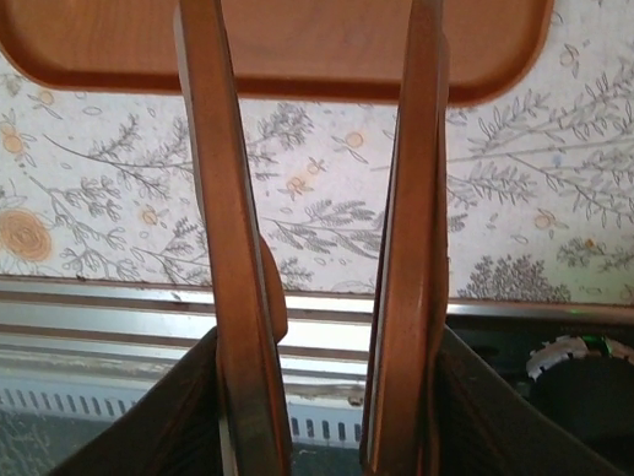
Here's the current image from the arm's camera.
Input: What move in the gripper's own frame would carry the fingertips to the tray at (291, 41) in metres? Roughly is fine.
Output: Relative to the gripper's fingertips, the tray at (291, 41) is positioned 0.01 meters to the left, 0.03 meters up and 0.16 meters forward.
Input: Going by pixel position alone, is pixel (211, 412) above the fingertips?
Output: No.
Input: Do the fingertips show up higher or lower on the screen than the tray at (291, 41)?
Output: The fingertips are lower in the picture.
